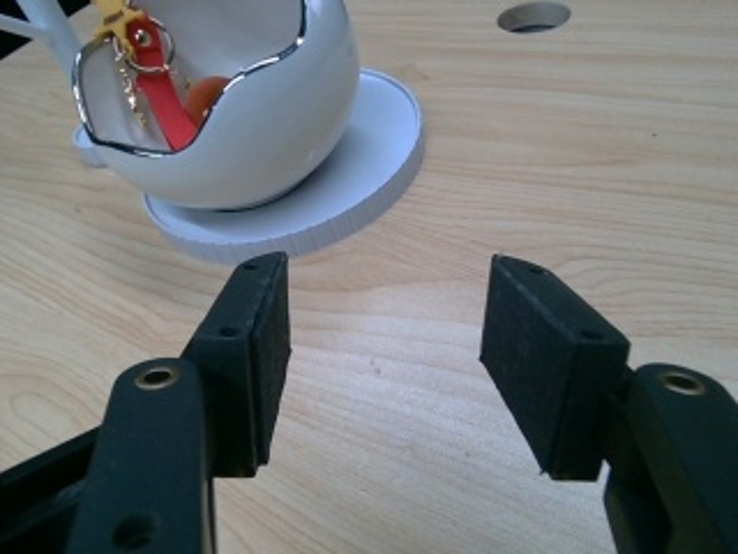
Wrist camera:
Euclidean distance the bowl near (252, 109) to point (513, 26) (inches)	10.3
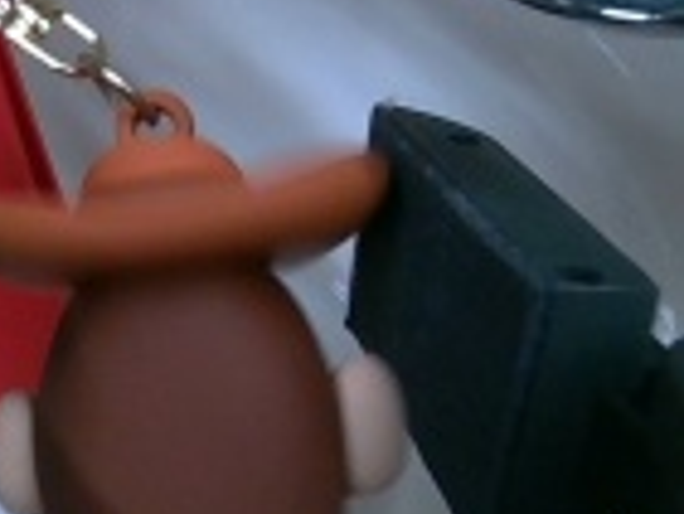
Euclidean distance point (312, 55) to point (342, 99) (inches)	0.3
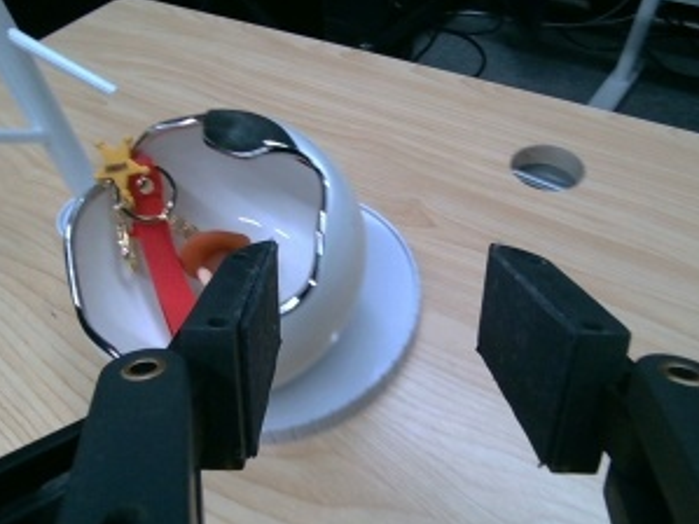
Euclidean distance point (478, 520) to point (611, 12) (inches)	72.5
